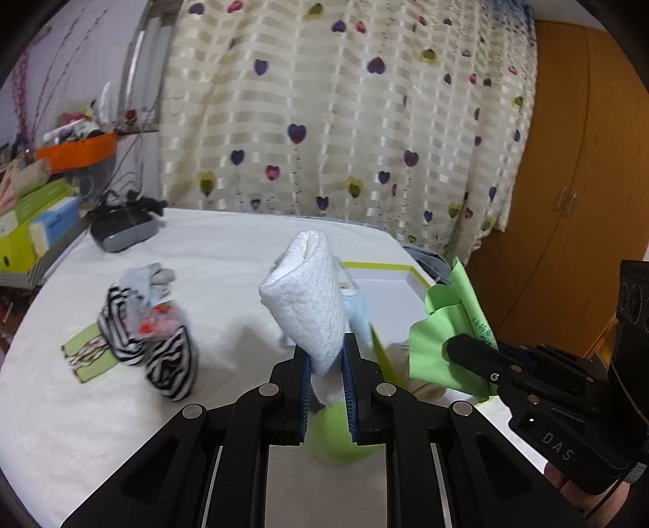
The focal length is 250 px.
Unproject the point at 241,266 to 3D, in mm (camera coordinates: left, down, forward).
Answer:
(135, -15, 394)

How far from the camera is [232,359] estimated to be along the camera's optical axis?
251 mm

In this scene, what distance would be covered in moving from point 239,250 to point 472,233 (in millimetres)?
944

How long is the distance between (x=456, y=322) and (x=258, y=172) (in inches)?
26.86

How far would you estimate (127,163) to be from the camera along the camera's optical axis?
0.561 metres

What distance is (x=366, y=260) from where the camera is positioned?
0.506m

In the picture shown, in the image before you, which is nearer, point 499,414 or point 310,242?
point 310,242

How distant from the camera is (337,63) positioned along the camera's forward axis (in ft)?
1.641

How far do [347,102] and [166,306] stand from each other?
2.332 feet

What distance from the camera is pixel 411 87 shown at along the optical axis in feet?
2.018

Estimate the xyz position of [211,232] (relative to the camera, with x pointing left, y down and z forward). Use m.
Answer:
(0.227, -0.087, 0.462)

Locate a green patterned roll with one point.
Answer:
[87, 355]

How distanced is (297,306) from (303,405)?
0.036 m

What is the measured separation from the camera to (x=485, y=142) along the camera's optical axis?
747mm

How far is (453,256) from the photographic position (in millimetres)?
1043

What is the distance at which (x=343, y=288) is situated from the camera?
0.284 metres

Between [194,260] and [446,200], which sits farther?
[446,200]

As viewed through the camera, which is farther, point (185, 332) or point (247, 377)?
point (247, 377)
